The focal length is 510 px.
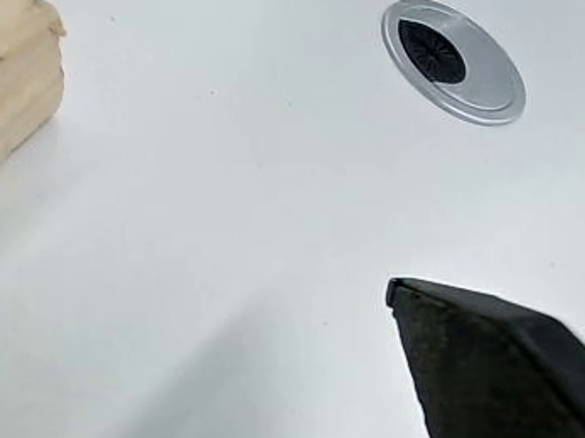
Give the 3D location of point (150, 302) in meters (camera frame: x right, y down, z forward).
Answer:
(-0.031, 0.018, 0.108)

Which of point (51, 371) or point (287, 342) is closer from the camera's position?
point (51, 371)

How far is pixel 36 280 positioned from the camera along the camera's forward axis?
9.8cm

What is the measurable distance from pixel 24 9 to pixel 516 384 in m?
0.106

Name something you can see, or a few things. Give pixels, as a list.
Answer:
- round cable grommet [456,61]

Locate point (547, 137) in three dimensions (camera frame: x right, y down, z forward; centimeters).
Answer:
(9.2, -2.9, 21.6)

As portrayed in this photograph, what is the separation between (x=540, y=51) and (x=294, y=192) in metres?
0.161

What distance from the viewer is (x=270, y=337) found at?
0.117 metres

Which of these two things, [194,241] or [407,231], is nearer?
[194,241]

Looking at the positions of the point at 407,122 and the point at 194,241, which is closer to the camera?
the point at 194,241

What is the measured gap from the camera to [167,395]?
0.099 m

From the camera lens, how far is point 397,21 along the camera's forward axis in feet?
0.695

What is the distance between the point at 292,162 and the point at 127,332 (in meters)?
0.071

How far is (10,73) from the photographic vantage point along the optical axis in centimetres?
9.3

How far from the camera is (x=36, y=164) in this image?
11.1 centimetres

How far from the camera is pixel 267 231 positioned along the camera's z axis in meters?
0.133

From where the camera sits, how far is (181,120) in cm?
13.9

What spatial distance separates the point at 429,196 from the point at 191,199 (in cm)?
7.8
